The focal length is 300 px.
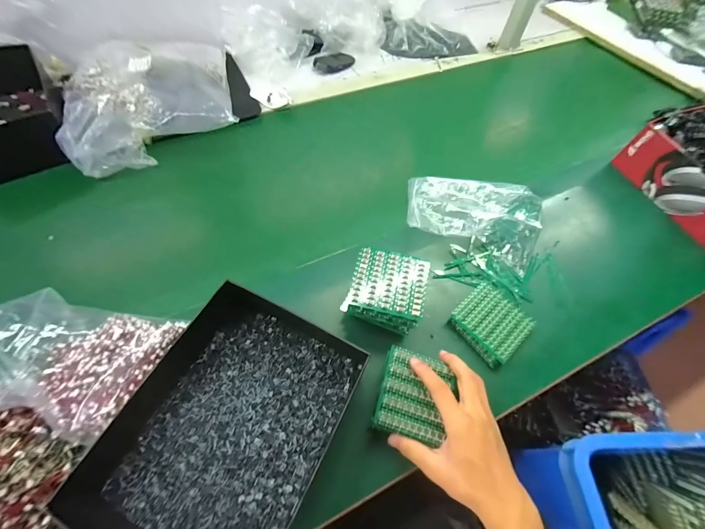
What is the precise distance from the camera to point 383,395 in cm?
34.0

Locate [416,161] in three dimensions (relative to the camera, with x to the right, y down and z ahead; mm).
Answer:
(195, -315, 936)

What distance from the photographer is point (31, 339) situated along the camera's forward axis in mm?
312

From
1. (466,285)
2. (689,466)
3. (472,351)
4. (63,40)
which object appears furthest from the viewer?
(63,40)

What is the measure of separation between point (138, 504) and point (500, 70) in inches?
45.49

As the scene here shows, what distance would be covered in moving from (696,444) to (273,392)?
55.0 centimetres

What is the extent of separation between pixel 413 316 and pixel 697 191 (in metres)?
0.560

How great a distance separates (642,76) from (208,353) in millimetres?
1152

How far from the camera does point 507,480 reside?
0.285 meters

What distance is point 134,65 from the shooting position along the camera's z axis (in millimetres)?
594

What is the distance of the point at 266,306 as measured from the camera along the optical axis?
0.379 m

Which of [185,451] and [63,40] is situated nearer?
[185,451]

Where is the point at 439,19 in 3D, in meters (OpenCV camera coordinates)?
(0.292, -0.816, 1.016)

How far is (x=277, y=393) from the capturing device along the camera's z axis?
0.328 meters

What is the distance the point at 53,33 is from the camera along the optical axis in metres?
0.708

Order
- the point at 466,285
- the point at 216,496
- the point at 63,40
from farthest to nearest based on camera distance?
1. the point at 63,40
2. the point at 466,285
3. the point at 216,496

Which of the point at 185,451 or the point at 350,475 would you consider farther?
the point at 350,475

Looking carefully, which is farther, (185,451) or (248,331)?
(248,331)

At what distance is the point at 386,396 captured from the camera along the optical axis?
1.114 ft

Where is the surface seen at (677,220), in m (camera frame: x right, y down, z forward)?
(0.582, -0.079, 0.546)

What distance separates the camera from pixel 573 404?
0.665 metres

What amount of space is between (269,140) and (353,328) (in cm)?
46.9

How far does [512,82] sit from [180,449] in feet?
3.688
